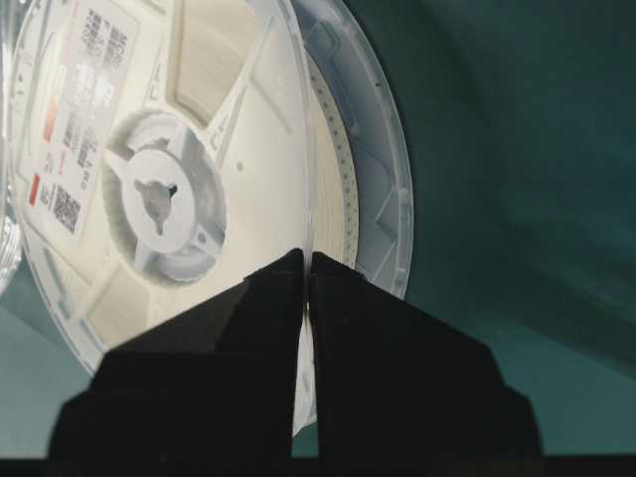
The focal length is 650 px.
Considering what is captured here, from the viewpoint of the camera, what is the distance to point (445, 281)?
0.17 metres

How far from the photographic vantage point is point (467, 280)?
0.541 feet

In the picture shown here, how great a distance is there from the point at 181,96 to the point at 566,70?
0.367ft

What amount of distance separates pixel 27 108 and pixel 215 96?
0.09 metres

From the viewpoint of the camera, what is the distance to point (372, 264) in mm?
184

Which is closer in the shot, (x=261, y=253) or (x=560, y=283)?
(x=560, y=283)

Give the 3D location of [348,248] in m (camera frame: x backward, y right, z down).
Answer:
(-0.186, 0.010, 0.000)

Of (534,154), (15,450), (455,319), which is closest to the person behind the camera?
(534,154)

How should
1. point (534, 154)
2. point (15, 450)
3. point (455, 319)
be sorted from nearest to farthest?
1. point (534, 154)
2. point (455, 319)
3. point (15, 450)

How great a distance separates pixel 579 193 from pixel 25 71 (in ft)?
0.65

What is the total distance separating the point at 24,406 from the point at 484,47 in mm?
276

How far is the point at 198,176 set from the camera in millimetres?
202

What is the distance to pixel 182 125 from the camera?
20.0 cm

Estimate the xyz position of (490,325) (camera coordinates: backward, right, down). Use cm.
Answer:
(-16.5, 4.5, 2.0)

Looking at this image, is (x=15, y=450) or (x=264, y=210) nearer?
(x=264, y=210)

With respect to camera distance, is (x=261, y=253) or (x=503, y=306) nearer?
(x=503, y=306)

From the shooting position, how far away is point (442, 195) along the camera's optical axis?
163mm

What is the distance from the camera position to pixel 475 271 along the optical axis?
163 millimetres

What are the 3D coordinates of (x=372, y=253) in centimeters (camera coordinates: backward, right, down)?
(-18.4, 1.7, 0.2)

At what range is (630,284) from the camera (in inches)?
5.63

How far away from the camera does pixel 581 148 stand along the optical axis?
14.2 centimetres
